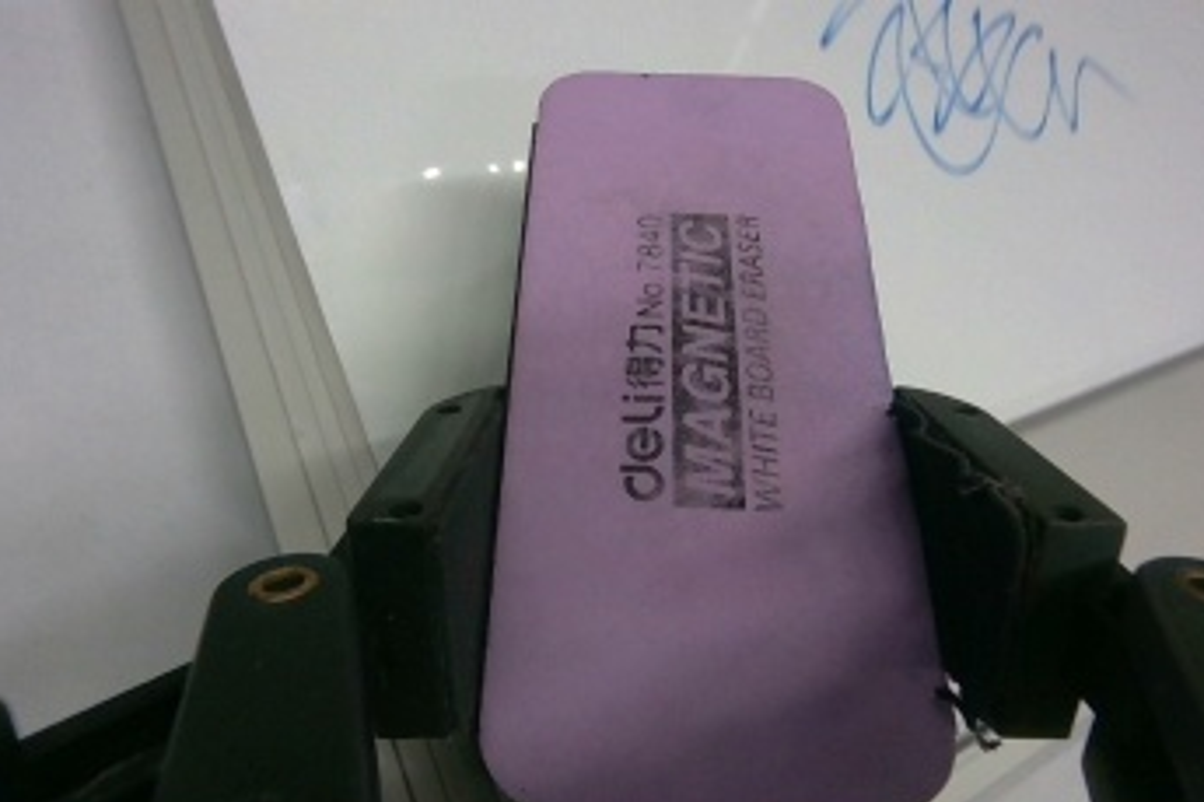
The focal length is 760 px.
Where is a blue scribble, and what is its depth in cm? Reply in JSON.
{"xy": [974, 78], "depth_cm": 23.1}
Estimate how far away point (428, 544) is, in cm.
6.8
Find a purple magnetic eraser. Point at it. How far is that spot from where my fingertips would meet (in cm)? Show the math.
Where the fingertips would meet: pixel (691, 471), depth ≈ 11.4 cm
Purple magnetic eraser: pixel (715, 674), depth ≈ 8.0 cm
Ahead = object depth - fingertip depth = 8.0 - 11.4 = -3.4 cm
Right of the fingertips ≈ 0.0 cm
Down from the fingertips ≈ 1.9 cm
Straight-line distance = sqrt(ahead^2 + right^2 + down^2) = sqrt((-3.4)^2 + 0.0^2 + 1.9^2) = 3.9 cm
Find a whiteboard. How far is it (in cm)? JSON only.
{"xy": [1097, 236], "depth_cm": 21.1}
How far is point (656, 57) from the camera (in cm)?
19.3
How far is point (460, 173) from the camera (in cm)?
15.8
